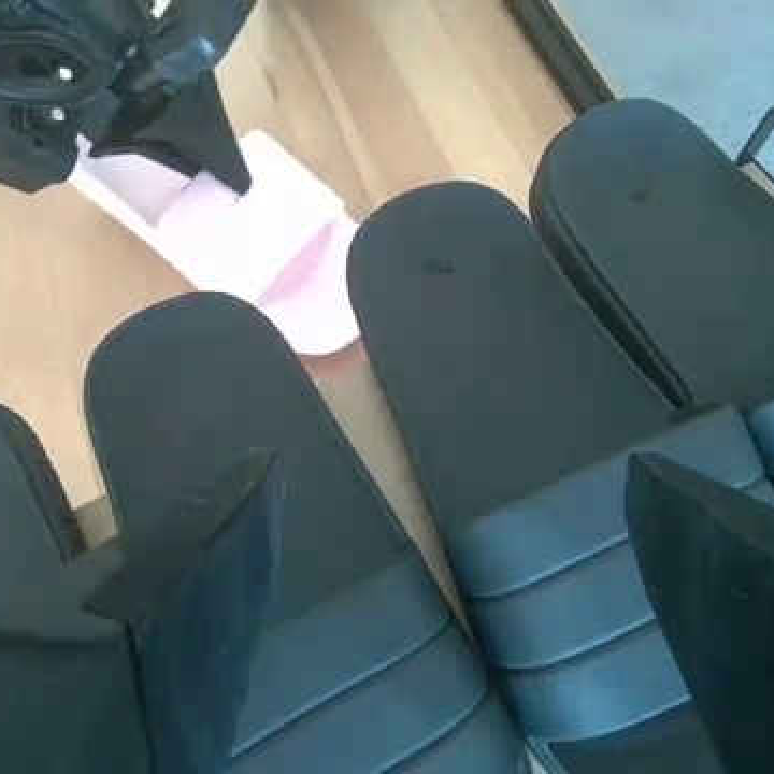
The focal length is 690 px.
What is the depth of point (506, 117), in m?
0.492
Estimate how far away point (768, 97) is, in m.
1.672
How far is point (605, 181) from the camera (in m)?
0.261
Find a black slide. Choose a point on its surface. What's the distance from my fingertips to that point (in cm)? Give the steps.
Where the fingertips would meet: pixel (456, 502), depth ≈ 10.9 cm
Black slide: pixel (523, 400), depth ≈ 22.8 cm
Ahead = object depth - fingertip depth = 22.8 - 10.9 = 11.9 cm
Right of the fingertips ≈ 3.4 cm
Down from the fingertips ≈ -1.3 cm
Straight-line distance = √(ahead² + right² + down²) = √(11.9² + 3.4² + (-1.3)²) = 12.4 cm
